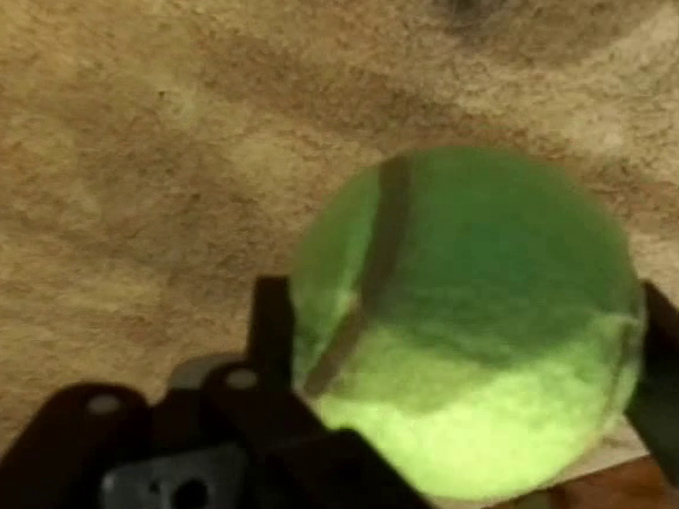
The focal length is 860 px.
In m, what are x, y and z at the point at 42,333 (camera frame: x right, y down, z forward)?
(-0.112, 0.030, 0.320)

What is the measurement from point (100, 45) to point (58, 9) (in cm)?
1.5

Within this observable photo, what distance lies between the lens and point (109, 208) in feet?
0.924

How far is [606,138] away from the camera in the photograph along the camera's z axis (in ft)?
0.855

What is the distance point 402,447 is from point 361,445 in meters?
0.037

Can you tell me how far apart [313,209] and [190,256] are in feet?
0.156

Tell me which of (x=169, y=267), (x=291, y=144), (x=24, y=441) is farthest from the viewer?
(x=169, y=267)

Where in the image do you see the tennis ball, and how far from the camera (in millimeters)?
[482, 249], 132 millimeters

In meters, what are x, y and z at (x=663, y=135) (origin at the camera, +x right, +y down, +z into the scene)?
(0.095, -0.035, 0.259)

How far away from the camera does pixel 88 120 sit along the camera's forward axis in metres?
0.260

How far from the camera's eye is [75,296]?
0.307 metres

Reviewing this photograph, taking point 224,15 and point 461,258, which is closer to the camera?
point 461,258

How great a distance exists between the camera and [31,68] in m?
0.250

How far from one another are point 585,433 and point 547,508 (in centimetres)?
25.1

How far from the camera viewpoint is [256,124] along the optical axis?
0.260m

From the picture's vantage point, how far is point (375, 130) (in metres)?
0.260

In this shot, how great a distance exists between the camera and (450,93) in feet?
0.827

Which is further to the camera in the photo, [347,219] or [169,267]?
[169,267]
